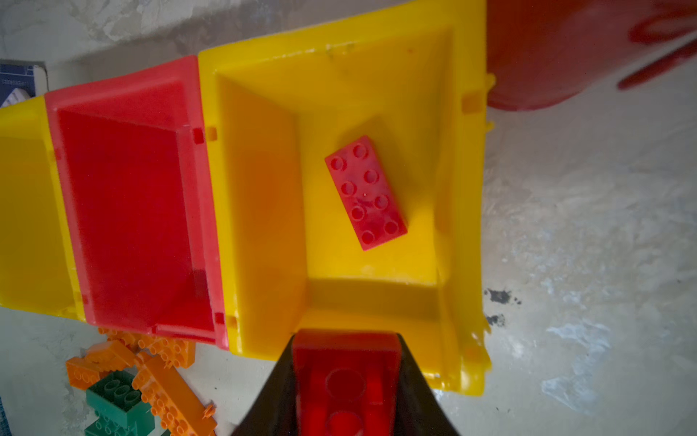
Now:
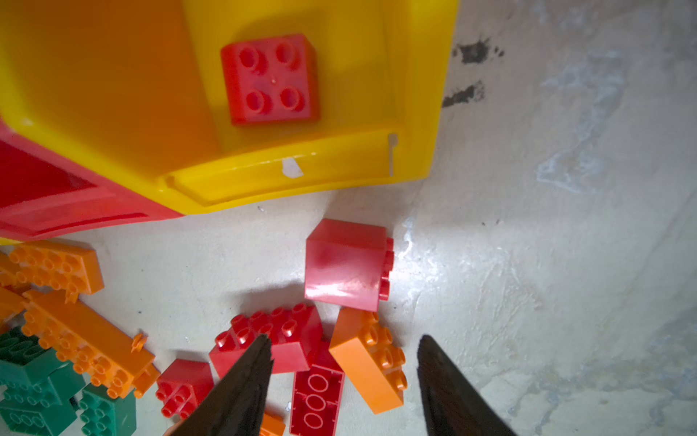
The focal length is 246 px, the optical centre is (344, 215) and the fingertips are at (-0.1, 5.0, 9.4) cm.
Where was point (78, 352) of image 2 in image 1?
[167, 412]
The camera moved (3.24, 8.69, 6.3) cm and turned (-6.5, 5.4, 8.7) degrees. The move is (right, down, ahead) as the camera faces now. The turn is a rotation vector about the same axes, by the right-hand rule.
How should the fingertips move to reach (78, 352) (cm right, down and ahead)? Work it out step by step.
In image 1: (167, 412)
Lens distortion: small
With the camera's turn undone = (167, 412) rotated by (6.5, -5.4, -8.7) degrees = (177, 406)
Disparity in x = 177 - 78 = 99 px
Pixels from centre = 177 - 344 = -167 px
Depth = (focal length × move right - pixels from centre × move ahead) / disparity = (246 × 3.24 - (-167) × 6.3) / 99 = (797.04 - (-1052.1)) / 99 = 1849.14 / 99 = 18.7 cm
Right of the camera ≈ -20.4 cm
Down from the camera ≈ 9.9 cm
From the fingertips = (right, down, depth) - fingertips = (-20.4, 9.9, 18.7) - (-0.1, 5.0, 9.4) = (-20.3, 4.9, 9.3) cm
Between the fingers? no
